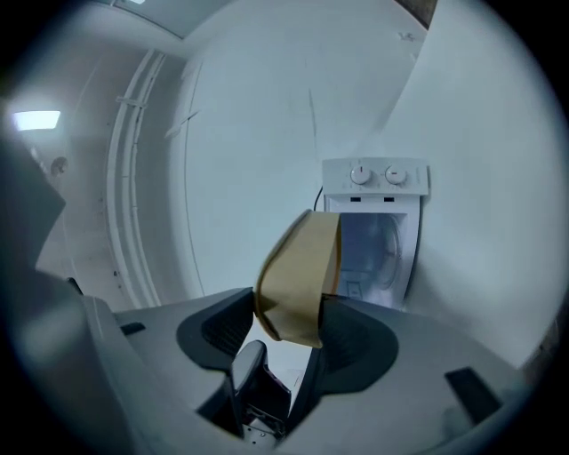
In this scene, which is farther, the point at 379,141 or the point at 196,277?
the point at 196,277

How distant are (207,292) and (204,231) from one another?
726mm

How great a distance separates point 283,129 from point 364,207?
2.159ft

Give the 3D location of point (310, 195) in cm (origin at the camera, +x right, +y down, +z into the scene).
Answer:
(13.1, -15.9, 68.4)

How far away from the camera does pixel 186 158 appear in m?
1.058

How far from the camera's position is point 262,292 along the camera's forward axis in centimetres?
9.0

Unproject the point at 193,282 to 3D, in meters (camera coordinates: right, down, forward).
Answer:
(-1.108, 0.671, 1.363)

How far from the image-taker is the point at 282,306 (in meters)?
0.086

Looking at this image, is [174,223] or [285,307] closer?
[285,307]

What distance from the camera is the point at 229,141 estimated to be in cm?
82.8

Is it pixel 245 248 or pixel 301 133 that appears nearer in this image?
pixel 301 133

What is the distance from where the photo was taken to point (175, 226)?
1309 mm

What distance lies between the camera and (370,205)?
315mm

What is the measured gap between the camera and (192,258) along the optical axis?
1252 mm

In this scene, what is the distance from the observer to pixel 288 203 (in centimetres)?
74.0

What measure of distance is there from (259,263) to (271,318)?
84.2cm

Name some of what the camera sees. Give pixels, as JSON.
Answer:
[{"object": "microwave", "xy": [377, 232]}, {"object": "container", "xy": [300, 273]}]

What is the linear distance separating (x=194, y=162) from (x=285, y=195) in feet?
3.151
